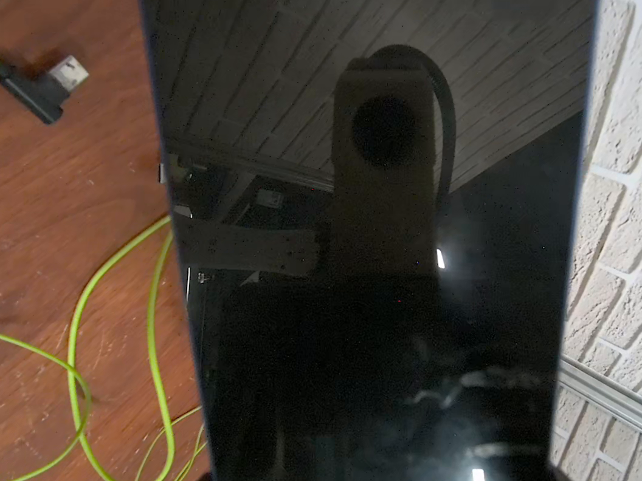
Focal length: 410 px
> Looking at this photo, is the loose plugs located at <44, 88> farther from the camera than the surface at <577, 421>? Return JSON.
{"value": false}
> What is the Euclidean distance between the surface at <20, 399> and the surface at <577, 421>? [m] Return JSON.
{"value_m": 0.755}
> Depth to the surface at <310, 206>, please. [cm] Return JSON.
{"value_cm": 6.6}
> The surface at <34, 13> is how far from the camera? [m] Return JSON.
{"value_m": 0.144}
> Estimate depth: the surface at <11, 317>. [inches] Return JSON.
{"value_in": 6.8}
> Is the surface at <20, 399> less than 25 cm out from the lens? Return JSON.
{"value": true}
